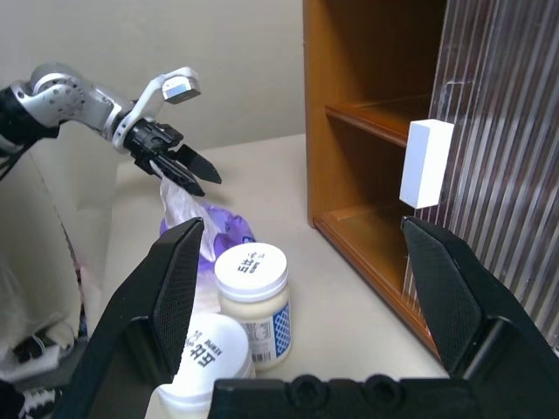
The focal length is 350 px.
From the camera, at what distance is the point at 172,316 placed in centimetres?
7.8

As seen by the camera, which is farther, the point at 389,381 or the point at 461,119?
the point at 461,119

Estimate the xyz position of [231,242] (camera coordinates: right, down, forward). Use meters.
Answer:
(-0.047, 0.038, 0.382)

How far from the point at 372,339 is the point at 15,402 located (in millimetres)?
1040

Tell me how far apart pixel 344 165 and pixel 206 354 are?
0.30 m

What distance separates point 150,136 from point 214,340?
0.29 meters

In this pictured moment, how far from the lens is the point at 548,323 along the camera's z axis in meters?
0.20

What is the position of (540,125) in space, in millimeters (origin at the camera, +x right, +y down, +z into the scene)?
(132, -41, 169)

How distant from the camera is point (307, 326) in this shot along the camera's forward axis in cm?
33.9

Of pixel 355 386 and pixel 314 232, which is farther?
pixel 314 232

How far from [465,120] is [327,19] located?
20.7 cm

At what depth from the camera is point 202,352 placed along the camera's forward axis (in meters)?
0.20

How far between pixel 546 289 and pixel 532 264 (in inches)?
0.59

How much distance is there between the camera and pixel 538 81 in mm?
165

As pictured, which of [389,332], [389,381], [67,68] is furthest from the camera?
[67,68]

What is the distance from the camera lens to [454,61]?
20.5cm

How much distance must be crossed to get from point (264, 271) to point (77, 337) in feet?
3.87

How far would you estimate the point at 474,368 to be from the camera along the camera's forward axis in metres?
0.07

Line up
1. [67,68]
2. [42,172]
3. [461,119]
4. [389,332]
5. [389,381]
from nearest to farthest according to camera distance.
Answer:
[389,381]
[461,119]
[389,332]
[67,68]
[42,172]

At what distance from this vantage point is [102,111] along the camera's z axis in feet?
1.39

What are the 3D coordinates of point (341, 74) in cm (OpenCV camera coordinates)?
(7.4, -14.6, 37.6)

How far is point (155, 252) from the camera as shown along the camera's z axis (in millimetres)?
84
